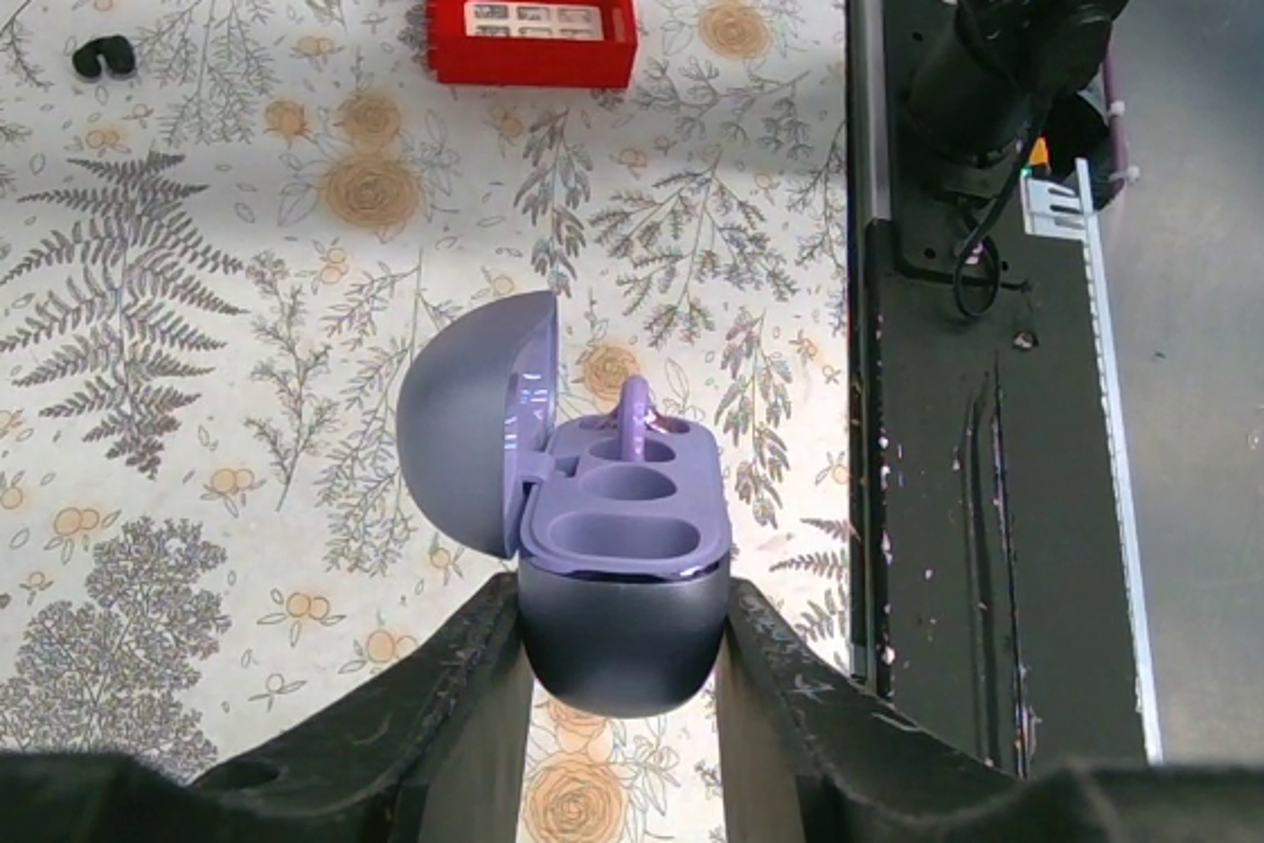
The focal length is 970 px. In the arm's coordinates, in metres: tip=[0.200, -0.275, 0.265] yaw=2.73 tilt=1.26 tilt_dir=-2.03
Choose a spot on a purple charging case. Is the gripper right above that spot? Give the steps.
Purple charging case: at (586, 499)
Where the gripper would land: (621, 598)
Error right in the picture ≈ -0.009 m
Error up in the picture ≈ 0.005 m
Picture right, in the arm's axes = (cos(yaw), sin(yaw)) = (cos(2.73), sin(2.73)) = (-0.916, 0.400)
Picture up, in the arm's axes = (-sin(yaw), cos(yaw)) = (-0.400, -0.916)
Move = error right * picture right + error up * picture up = -0.009 * (-0.916, 0.400) + 0.005 * (-0.400, -0.916) = (0.006, -0.008) m
New position = tip + move = (0.200, -0.275) + (0.006, -0.008) = (0.206, -0.283) m
Length of the move = sqrt(0.006^2 + (-0.008)^2) = 0.010 m
Lined up (within 0.02 m)? 0.010 < 0.02, so yes
